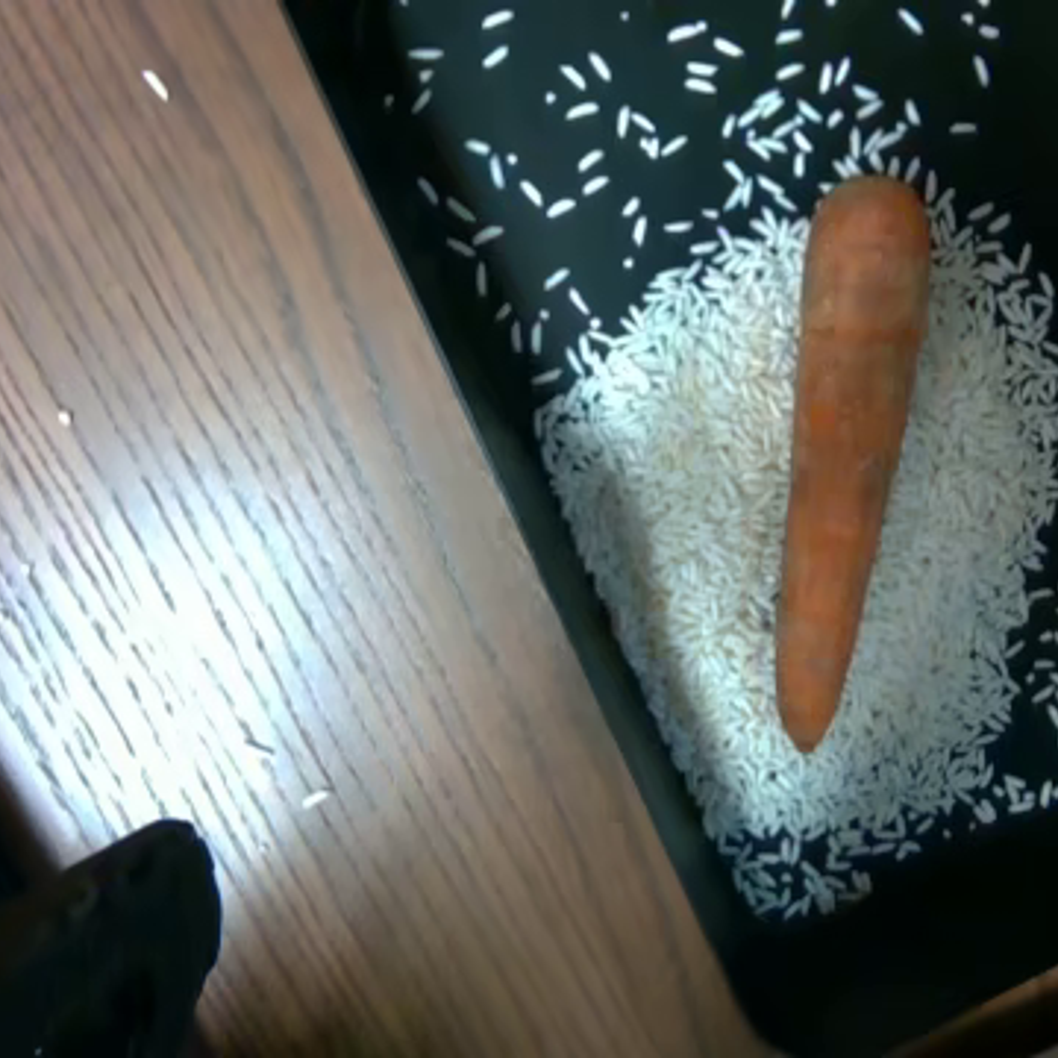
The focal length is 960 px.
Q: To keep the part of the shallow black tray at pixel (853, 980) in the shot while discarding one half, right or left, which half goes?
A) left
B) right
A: A
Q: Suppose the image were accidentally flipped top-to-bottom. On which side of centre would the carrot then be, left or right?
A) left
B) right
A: B
